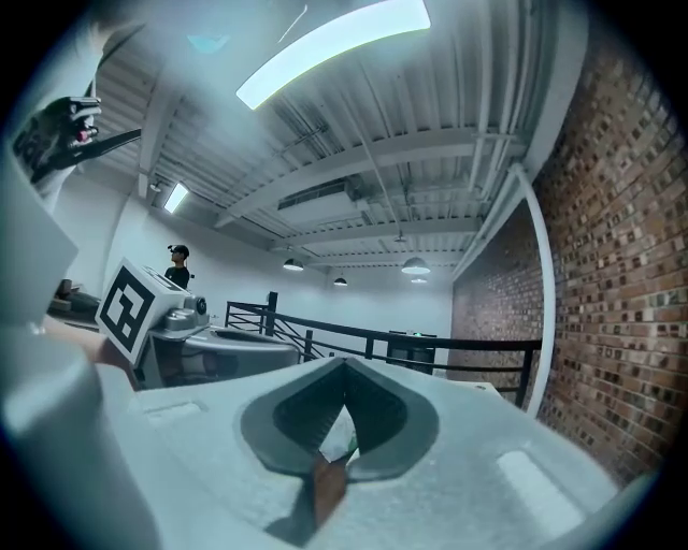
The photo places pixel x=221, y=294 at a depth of 3.75 metres.
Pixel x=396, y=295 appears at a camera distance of 6.33 metres.
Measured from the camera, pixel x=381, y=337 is 1.41 metres away.
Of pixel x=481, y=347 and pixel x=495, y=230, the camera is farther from pixel x=495, y=230.
